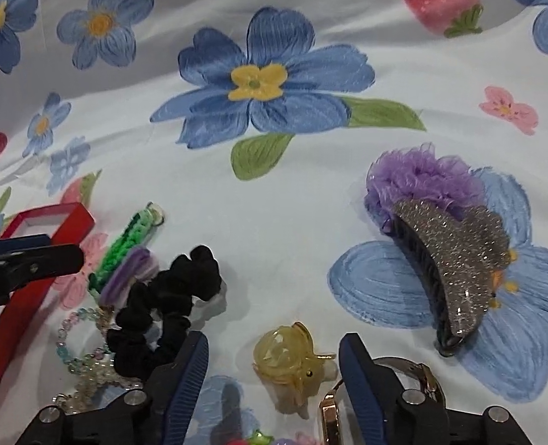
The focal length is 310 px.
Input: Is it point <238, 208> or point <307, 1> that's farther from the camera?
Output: point <307, 1>
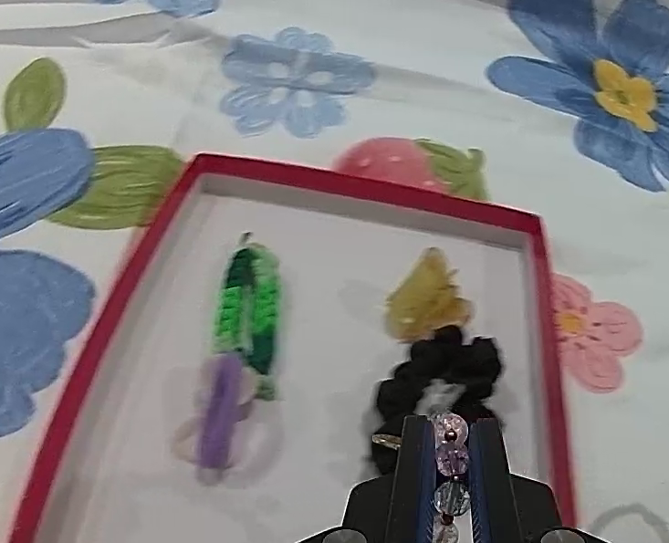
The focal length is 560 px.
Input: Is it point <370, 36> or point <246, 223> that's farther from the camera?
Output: point <370, 36>
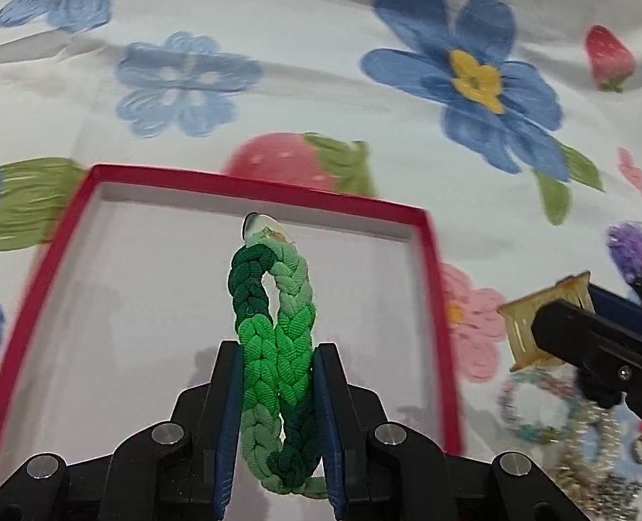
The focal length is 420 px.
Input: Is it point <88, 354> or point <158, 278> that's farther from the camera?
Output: point <158, 278>
